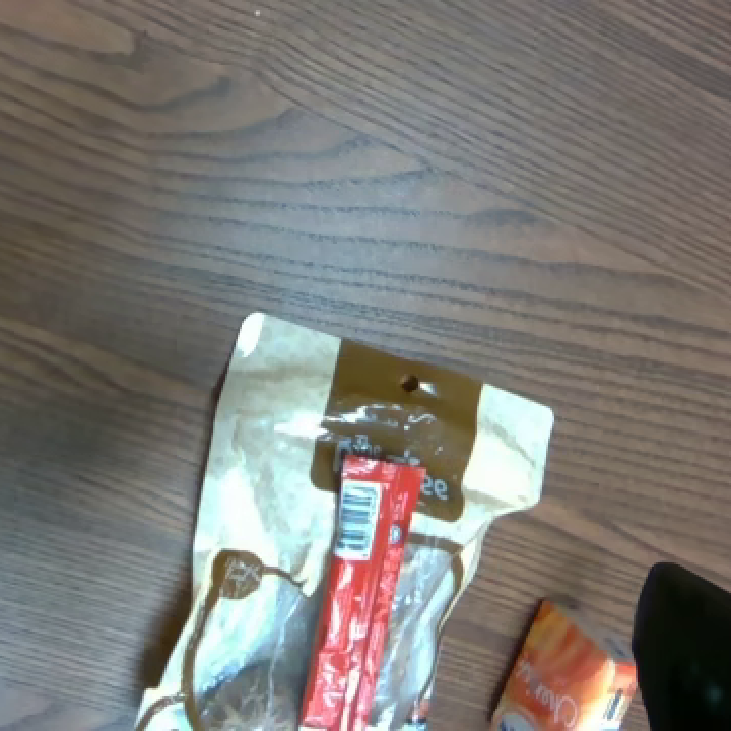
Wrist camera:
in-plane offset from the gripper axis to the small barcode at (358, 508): 33 mm right, 95 mm down
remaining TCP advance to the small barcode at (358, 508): 141 mm
